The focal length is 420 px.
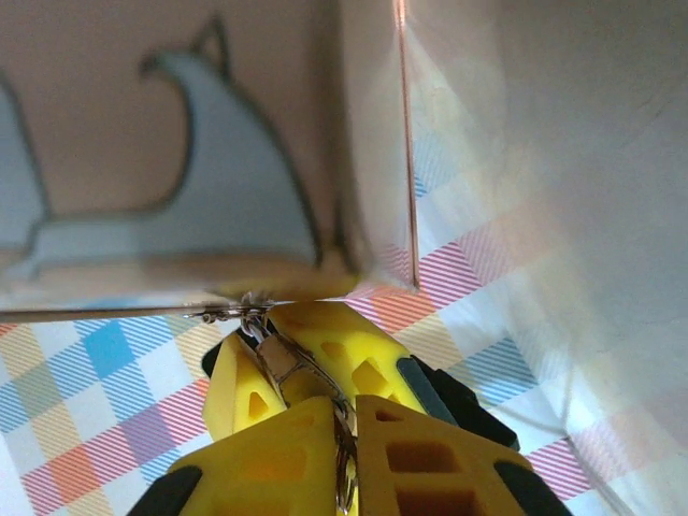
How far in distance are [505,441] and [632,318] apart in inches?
3.59

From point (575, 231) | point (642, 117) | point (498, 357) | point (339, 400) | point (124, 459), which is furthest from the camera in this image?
point (124, 459)

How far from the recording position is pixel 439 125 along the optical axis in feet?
1.09

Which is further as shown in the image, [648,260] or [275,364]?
[648,260]

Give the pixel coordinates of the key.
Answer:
(345, 468)

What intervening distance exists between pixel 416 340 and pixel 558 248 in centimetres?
48.5

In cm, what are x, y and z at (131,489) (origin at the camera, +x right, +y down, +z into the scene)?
(-38.5, 42.7, 77.6)

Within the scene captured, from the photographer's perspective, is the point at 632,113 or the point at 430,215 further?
the point at 430,215

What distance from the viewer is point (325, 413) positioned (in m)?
0.08

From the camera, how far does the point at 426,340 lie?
690mm

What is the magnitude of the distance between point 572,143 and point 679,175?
48 mm

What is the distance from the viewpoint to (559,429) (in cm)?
65.2

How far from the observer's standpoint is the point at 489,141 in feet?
0.78

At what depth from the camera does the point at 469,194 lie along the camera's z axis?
1.189ft

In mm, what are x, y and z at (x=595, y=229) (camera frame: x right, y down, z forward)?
(106, -12, 174)

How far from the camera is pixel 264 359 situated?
106 millimetres

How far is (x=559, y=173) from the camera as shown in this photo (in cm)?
17.8
